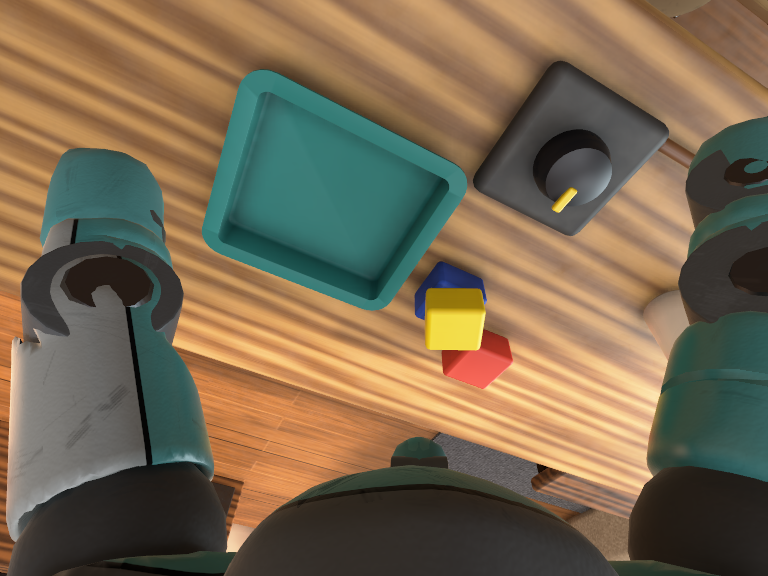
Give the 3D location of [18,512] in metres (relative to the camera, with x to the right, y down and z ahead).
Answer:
(-0.044, 0.027, 0.053)

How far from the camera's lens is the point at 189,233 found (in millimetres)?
694

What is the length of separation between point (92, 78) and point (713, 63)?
29.51 inches

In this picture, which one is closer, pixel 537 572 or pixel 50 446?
pixel 537 572

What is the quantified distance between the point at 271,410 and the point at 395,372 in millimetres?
1690

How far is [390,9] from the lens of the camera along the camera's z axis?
486 mm

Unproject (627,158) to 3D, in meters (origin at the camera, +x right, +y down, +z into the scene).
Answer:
(0.306, -0.163, 0.548)

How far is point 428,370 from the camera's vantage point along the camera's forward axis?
88.9 centimetres

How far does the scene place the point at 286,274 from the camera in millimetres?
669

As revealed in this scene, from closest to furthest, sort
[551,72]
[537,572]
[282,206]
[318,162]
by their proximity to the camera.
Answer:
[537,572] → [551,72] → [318,162] → [282,206]

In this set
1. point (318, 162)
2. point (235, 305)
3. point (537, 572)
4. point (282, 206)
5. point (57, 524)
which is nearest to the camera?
point (537, 572)

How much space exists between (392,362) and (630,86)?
23.49 inches

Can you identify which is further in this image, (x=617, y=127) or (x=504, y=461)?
(x=504, y=461)

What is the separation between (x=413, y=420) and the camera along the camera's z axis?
1.008 metres

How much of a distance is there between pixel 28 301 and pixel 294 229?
62.5cm

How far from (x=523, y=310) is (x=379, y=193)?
1.111 ft

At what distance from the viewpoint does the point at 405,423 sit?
2.408 m

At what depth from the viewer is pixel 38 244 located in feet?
2.367

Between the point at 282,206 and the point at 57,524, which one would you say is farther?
the point at 282,206

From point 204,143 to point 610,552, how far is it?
10.501 ft

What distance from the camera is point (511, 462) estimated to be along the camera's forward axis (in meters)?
2.592

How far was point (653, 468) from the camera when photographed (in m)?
0.062

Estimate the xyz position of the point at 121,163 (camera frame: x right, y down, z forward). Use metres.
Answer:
(-0.057, -0.027, 0.095)
